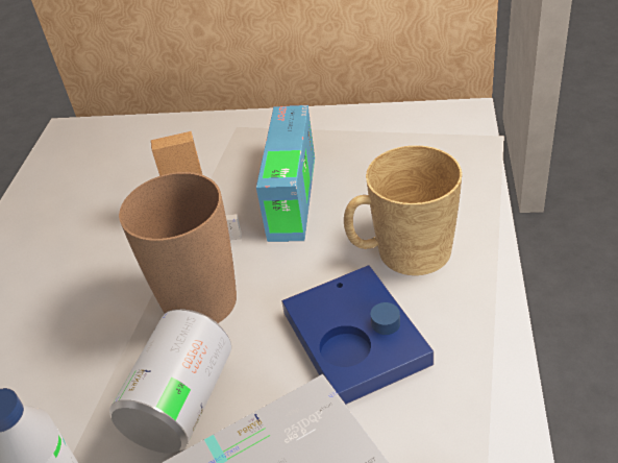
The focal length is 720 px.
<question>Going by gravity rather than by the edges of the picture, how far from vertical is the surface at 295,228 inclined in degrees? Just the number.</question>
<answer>0</answer>
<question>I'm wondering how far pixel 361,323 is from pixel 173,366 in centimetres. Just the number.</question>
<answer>18.6</answer>
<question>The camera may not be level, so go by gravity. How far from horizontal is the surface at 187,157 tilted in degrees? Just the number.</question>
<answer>90</answer>
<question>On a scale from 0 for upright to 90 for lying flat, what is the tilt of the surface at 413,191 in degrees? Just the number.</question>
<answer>5</answer>
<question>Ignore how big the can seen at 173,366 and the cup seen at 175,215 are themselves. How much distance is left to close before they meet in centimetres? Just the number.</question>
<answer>2.2</answer>
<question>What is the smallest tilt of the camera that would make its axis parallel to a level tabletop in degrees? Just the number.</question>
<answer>42</answer>
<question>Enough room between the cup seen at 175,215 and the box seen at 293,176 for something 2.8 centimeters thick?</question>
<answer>Yes.</answer>
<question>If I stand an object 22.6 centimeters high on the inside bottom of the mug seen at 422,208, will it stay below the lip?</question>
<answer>No.</answer>
